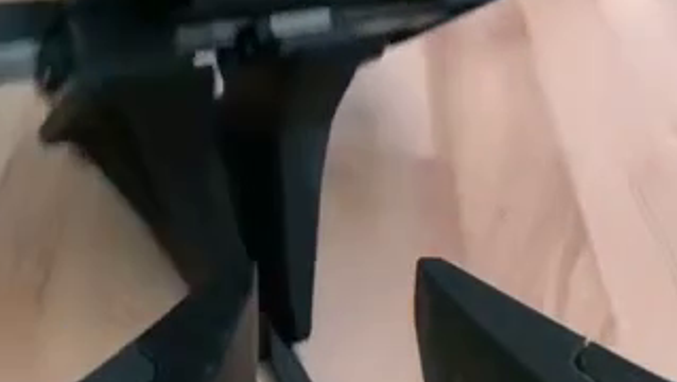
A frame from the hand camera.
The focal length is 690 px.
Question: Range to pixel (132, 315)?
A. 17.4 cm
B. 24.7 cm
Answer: A

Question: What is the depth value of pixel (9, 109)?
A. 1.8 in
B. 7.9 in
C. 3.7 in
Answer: B

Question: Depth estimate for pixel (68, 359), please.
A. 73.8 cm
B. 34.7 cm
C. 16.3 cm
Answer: C

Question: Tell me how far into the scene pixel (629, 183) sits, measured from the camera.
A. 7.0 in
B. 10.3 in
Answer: B

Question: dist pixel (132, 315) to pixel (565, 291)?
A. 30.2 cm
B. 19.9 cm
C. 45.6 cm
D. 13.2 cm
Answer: D

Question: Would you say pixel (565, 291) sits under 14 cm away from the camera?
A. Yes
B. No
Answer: B

